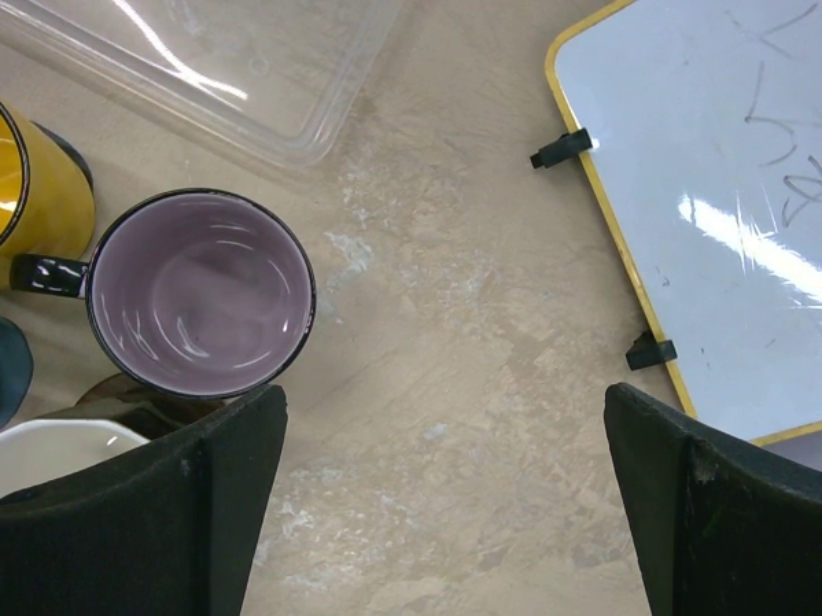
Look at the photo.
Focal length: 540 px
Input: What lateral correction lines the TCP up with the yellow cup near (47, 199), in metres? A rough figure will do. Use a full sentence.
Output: With respect to the gripper tips, the lateral displacement of the yellow cup near (47, 199) is 0.17 m to the left.
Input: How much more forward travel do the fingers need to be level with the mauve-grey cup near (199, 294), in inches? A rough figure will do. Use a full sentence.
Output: Measured along the approach axis, the fingertips are short of the mauve-grey cup near (199, 294) by 5 in.
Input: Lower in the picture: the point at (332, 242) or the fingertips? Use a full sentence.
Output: The fingertips are lower in the picture.
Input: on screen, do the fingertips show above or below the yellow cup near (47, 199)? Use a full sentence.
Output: In the photo, the fingertips are below the yellow cup near (47, 199).
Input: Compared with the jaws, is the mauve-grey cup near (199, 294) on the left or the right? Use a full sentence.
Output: Relative to the end effector, the mauve-grey cup near (199, 294) falls on the left.
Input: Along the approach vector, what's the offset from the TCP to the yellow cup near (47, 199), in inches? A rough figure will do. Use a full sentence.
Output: Along where the gripper points, the separation between its tips and the yellow cup near (47, 199) is 4 in.
